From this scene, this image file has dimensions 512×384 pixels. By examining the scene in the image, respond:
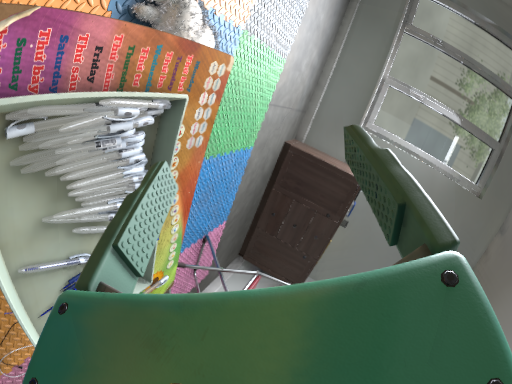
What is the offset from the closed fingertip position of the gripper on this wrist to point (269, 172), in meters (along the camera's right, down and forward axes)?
(0.125, -0.161, 2.186)

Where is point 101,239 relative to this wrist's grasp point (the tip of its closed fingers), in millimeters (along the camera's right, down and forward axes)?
(-66, 40, -51)

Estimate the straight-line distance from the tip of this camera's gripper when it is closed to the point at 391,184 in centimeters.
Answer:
8.1

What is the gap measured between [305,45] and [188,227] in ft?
4.69

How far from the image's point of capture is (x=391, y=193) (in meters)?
0.08

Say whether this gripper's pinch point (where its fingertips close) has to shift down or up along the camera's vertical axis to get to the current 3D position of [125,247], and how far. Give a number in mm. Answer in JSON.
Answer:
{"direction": "down", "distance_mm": 42}

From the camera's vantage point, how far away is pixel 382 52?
79.35 inches

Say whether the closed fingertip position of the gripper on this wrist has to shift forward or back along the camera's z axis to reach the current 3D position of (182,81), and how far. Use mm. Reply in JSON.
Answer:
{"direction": "forward", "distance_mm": 183}

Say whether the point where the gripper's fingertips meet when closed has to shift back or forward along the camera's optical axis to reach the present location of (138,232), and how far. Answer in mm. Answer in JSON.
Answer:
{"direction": "back", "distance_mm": 39}

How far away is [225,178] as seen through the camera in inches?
57.38

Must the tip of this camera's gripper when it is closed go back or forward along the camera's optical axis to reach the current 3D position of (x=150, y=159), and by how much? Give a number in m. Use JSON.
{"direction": "forward", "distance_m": 0.202}

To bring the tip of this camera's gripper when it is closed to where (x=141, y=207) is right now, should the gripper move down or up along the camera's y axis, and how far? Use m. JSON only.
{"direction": "down", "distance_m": 0.027}

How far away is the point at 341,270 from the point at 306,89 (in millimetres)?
2043

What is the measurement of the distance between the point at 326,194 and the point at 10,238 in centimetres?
224.7

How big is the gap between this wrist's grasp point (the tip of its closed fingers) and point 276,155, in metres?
2.15

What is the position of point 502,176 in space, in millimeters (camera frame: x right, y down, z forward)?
(2595, -163, 1761)

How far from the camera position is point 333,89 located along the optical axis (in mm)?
2323

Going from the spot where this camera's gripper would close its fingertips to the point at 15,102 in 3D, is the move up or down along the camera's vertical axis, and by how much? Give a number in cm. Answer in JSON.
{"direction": "up", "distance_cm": 4.8}

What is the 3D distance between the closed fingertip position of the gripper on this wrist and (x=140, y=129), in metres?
0.22

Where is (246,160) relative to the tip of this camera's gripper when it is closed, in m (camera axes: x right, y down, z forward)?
(-0.060, -0.183, 1.473)
